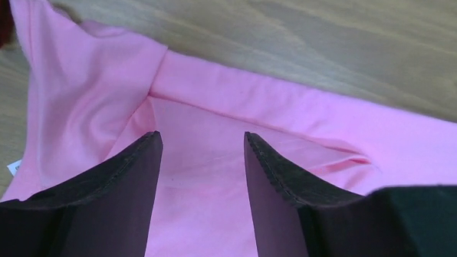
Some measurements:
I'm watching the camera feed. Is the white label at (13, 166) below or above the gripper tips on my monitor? Below
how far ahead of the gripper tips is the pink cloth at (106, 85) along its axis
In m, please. 0.051
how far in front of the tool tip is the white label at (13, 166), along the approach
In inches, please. 0.5
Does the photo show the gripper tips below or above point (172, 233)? Above
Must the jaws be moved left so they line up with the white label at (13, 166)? Yes
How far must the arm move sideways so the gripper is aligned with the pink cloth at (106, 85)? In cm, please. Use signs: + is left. +6.3
